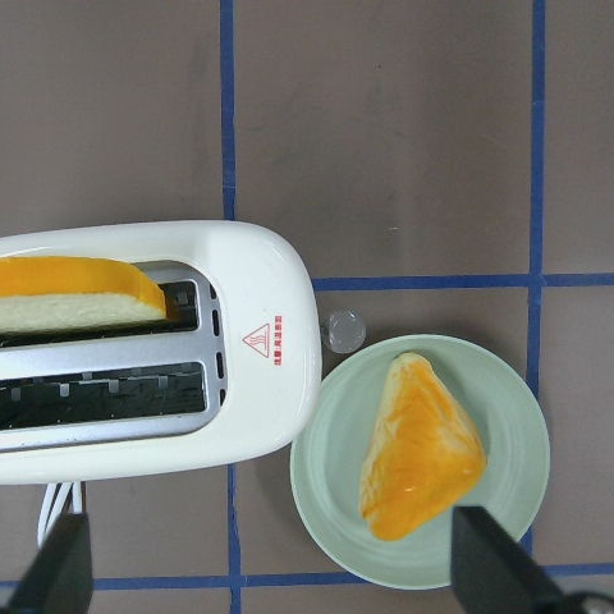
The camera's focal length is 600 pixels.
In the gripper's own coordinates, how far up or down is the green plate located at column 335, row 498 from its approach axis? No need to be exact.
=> 0.13 m down.
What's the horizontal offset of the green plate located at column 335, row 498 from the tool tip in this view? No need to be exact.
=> 0.08 m to the right.
